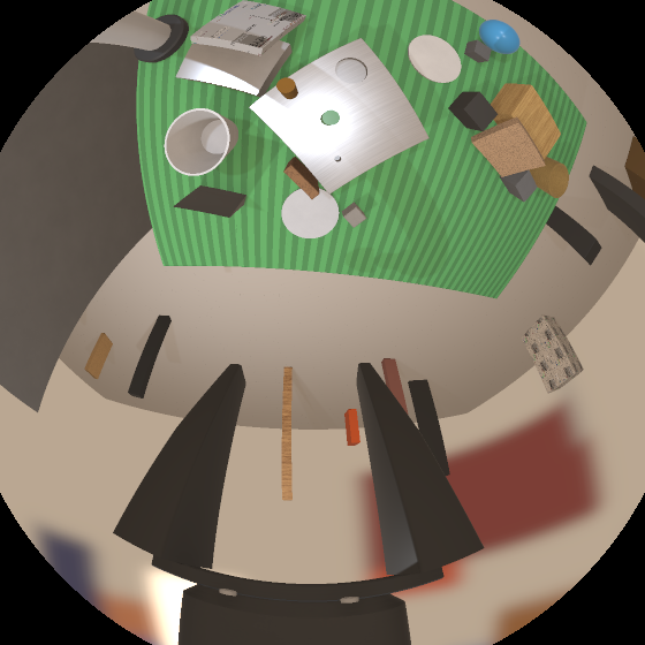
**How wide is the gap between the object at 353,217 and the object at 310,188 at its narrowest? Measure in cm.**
7.1

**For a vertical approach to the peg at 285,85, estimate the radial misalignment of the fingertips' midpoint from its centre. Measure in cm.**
17.0

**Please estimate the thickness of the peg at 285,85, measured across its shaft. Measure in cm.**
1.8

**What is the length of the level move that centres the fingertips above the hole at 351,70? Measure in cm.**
21.2

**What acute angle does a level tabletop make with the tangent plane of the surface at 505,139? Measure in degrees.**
46

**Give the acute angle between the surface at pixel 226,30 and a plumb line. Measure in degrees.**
55

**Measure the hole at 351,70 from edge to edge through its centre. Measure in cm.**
3.9

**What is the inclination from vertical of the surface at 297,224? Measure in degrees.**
90

